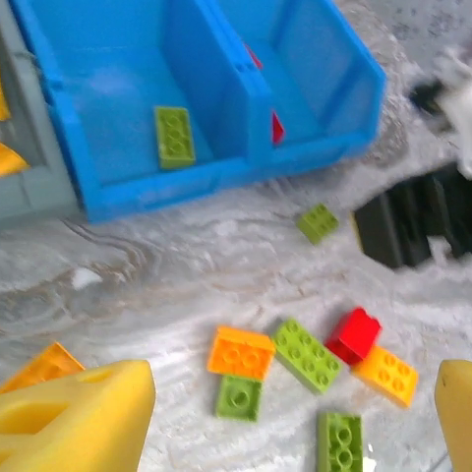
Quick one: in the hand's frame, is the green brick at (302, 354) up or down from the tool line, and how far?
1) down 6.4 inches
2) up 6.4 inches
1
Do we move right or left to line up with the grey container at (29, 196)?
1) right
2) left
2
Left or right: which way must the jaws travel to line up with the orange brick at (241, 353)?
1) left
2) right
1
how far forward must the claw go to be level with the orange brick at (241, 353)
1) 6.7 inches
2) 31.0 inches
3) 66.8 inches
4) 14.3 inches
1
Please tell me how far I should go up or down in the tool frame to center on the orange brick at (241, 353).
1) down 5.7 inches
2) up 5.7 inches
1
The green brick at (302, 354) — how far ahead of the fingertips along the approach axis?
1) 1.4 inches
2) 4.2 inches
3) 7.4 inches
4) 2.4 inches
3
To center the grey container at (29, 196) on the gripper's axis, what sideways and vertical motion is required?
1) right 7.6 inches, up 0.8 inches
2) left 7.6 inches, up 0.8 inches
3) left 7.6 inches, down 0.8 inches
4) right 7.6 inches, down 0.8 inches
3
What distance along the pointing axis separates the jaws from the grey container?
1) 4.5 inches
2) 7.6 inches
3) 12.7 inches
2
